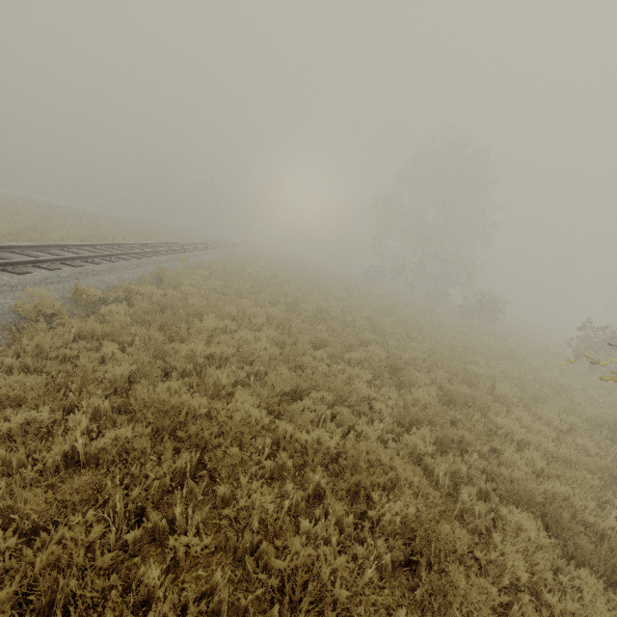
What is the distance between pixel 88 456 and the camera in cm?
367

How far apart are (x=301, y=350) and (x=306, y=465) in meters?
3.97

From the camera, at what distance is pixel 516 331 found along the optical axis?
25.7 meters

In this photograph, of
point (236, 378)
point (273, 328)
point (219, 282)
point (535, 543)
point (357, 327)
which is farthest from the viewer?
point (219, 282)

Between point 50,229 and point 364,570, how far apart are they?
20733 millimetres

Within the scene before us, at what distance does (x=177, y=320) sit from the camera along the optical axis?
8109mm

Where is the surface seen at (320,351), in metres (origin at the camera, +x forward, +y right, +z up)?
(8.30, 0.32, -1.15)

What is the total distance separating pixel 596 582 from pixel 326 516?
2.97 meters

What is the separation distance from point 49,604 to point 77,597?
0.35m

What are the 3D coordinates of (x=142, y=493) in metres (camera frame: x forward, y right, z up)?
(3.12, -1.68, -1.87)

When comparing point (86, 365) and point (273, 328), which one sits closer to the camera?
point (86, 365)

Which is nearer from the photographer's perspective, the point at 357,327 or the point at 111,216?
the point at 357,327

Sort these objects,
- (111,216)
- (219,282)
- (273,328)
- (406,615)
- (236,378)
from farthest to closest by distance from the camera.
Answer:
1. (111,216)
2. (219,282)
3. (273,328)
4. (236,378)
5. (406,615)

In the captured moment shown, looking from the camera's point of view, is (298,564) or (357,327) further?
(357,327)

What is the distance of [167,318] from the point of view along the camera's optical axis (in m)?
7.62

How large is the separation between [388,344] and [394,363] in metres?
3.31

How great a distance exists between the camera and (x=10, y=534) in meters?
2.60

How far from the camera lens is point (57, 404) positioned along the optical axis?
13.9ft

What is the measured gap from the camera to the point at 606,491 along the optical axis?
5785 millimetres

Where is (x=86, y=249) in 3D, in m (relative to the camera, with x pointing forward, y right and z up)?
(12.94, -9.32, 2.49)

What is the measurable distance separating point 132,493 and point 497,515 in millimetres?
4930

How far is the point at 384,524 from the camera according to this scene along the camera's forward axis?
12.1ft

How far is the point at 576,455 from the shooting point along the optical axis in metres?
5.97
